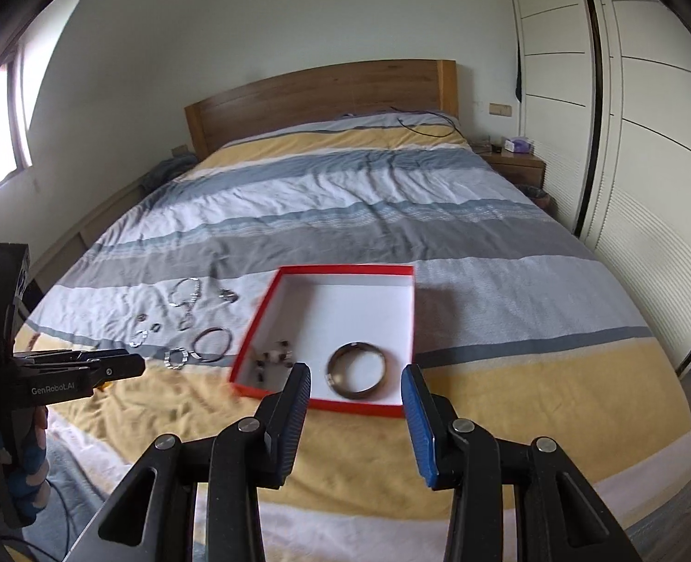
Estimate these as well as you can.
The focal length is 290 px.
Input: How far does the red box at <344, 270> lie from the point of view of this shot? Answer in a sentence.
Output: The red box at <344, 270> lies at roughly 0.417 metres from the camera.
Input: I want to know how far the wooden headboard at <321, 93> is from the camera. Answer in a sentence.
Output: Measured from the camera, the wooden headboard at <321, 93> is 1.514 metres away.
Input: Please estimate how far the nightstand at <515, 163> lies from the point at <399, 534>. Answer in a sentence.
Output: From the nightstand at <515, 163> to the point at <399, 534> it is 1.766 metres.
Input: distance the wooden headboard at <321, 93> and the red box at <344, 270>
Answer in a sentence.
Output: The distance of the wooden headboard at <321, 93> from the red box at <344, 270> is about 1.610 metres.
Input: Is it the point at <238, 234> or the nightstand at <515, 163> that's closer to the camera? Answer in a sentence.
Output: The point at <238, 234> and the nightstand at <515, 163> differ in depth, and the closer of them is the point at <238, 234>.
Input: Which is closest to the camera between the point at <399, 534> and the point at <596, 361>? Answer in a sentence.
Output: Of the point at <399, 534> and the point at <596, 361>, nearest the camera position is the point at <399, 534>.
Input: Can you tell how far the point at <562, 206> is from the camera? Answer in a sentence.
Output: In this image, the depth of the point at <562, 206> is roughly 1.206 metres.
